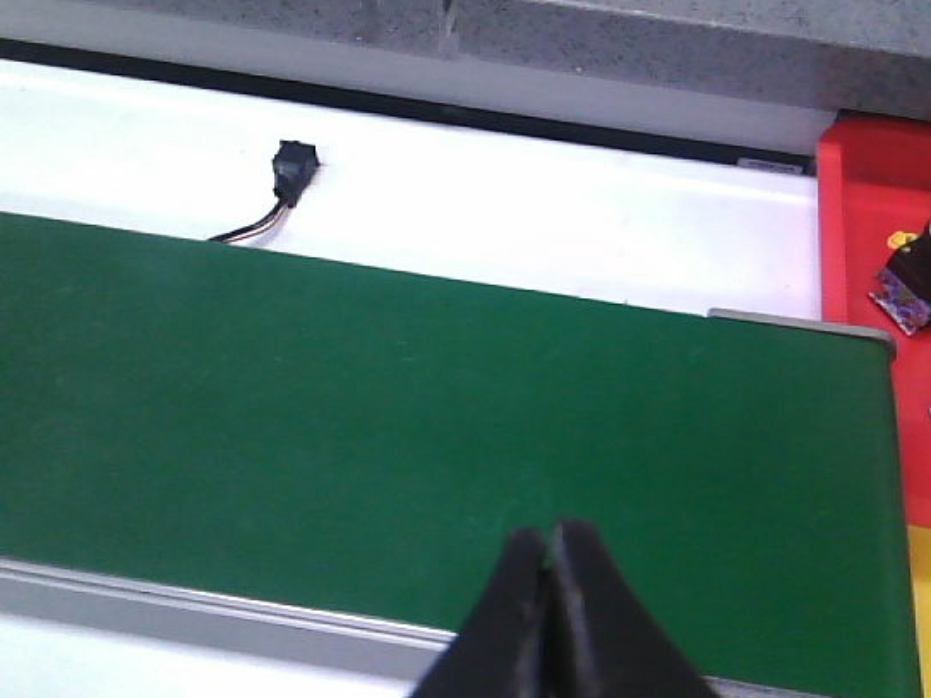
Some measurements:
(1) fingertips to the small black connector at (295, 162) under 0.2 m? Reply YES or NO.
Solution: NO
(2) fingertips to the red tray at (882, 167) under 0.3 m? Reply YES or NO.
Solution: NO
